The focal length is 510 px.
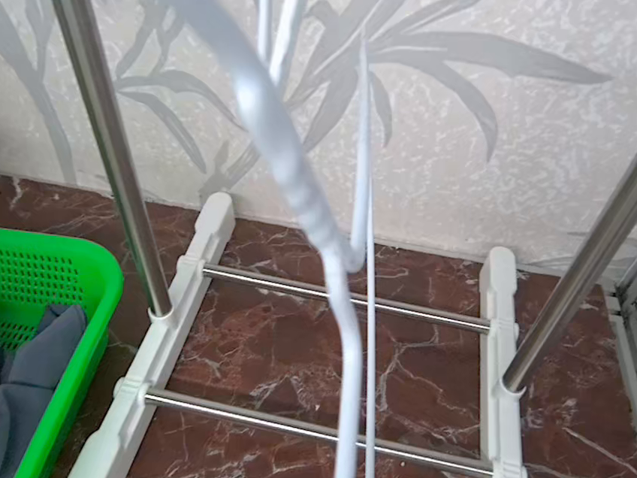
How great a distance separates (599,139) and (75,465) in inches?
24.51

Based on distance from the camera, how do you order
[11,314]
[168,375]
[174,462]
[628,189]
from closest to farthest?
[628,189] → [174,462] → [168,375] → [11,314]

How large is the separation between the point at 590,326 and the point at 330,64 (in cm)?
43.4

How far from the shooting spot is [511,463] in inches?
17.88

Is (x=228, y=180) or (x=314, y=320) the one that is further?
(x=228, y=180)

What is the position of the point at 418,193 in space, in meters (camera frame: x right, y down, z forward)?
(0.132, -0.054, 0.668)

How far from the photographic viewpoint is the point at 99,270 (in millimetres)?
523

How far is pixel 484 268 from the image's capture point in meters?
0.640

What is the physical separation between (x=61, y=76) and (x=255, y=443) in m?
0.481

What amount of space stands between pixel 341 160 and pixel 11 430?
1.449 ft

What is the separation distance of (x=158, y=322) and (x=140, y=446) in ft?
0.377

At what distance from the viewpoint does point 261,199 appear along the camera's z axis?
2.341 ft

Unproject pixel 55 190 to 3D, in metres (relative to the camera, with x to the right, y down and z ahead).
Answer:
(-0.368, -0.061, 0.727)

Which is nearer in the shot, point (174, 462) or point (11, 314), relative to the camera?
point (174, 462)

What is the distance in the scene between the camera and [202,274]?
0.600m

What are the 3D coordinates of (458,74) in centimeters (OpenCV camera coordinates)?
(15.3, -16.6, 55.6)

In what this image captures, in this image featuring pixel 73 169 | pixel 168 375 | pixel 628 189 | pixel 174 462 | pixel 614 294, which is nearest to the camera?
pixel 628 189

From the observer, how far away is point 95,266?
52.9 cm

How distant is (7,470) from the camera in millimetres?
399

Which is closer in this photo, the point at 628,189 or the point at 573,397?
the point at 628,189

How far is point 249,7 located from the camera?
0.552 m

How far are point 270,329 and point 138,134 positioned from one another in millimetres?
307

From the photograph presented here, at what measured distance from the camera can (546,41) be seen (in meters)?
0.516
